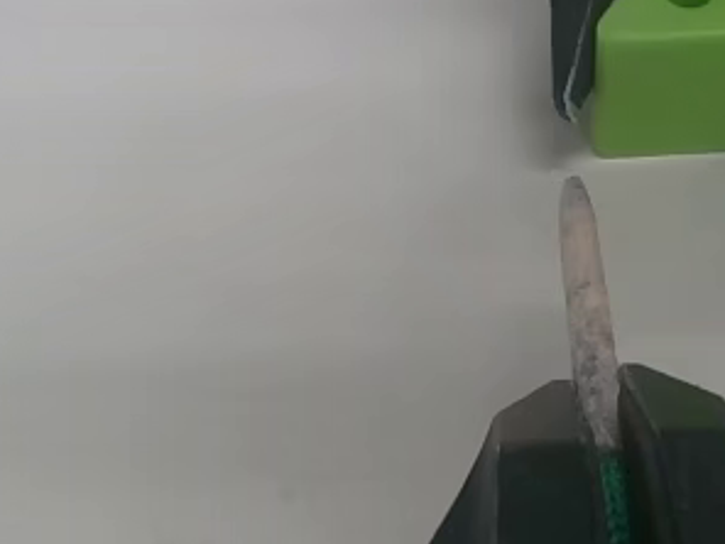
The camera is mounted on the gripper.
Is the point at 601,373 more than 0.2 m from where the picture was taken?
No
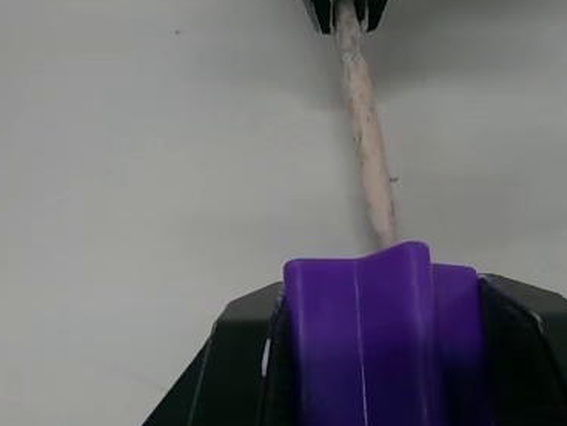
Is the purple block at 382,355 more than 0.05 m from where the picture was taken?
Yes
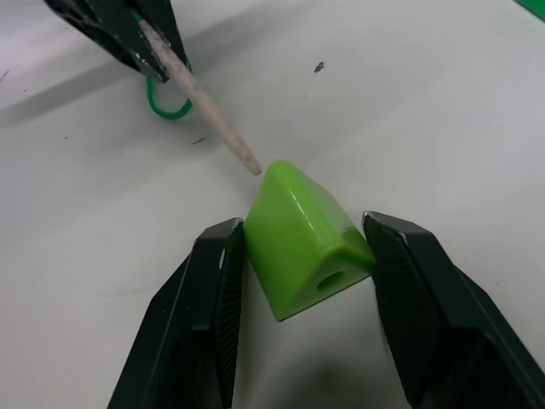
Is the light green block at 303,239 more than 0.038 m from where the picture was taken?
Yes
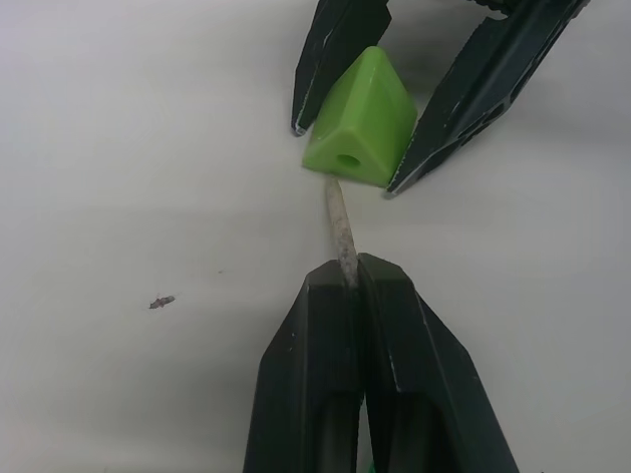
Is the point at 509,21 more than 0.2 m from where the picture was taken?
No
